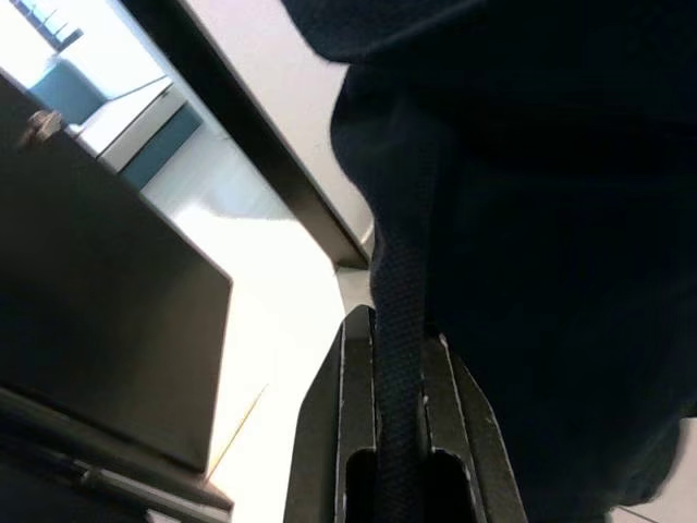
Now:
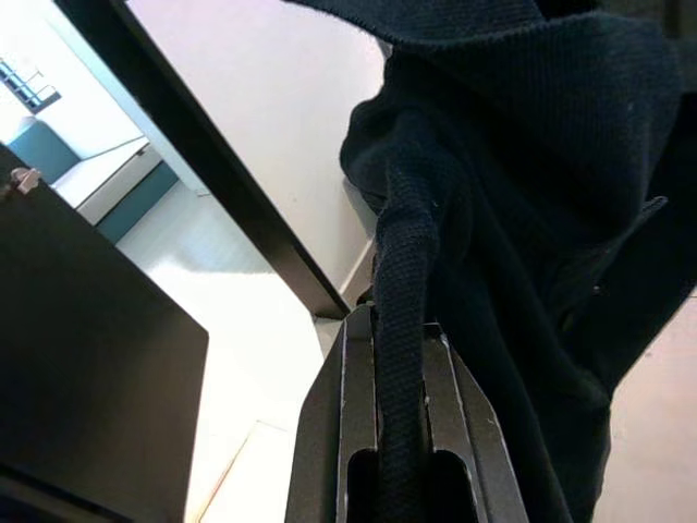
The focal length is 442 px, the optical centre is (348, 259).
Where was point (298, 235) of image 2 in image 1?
[320, 184]
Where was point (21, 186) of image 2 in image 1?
[42, 130]
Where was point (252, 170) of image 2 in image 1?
[272, 115]
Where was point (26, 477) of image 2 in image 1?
[63, 410]
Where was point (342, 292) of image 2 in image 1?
[364, 241]
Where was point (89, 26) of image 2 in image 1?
out of view
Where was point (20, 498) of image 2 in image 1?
[58, 428]
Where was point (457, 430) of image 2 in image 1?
on the gripper
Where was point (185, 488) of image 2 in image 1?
[210, 425]
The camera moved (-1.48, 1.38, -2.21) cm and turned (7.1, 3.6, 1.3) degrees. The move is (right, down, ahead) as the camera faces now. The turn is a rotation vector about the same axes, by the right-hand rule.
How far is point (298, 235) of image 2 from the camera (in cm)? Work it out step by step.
Same point in image 1: (320, 184)
Lens distortion: small
Without the rotation = (320, 184) rotated by (-7.1, -3.6, -1.3) degrees = (291, 240)
Parallax in x = 291 − 298 = -7 px, too small to triangulate
Depth by eye ≈ 112.3 cm
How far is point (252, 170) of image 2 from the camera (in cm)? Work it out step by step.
Same point in image 1: (272, 115)
Lens distortion: small
Without the rotation = (272, 115) rotated by (-7.1, -3.6, -1.3) degrees = (243, 174)
Parallax in x = 243 − 252 = -9 px, too small to triangulate
Depth by eye ≈ 102.8 cm
